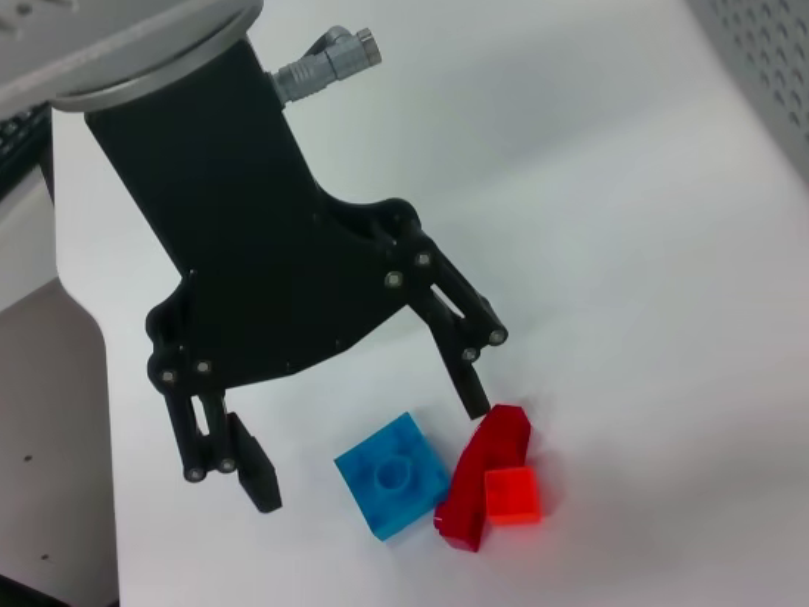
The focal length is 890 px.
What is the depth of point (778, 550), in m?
0.261
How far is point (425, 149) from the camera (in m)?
0.392
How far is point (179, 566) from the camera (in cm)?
33.0
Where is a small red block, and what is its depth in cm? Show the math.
Location: (510, 488)
Edge pixels: (511, 469), (514, 523)
Size in pixels = √((514 - 511)² + (523 - 469)²) = 54 px
Real size ≈ 1.7 cm
Distance from the camera = focal length · real size / size in pixels = 890 · 1.7 / 54 = 28.0 cm
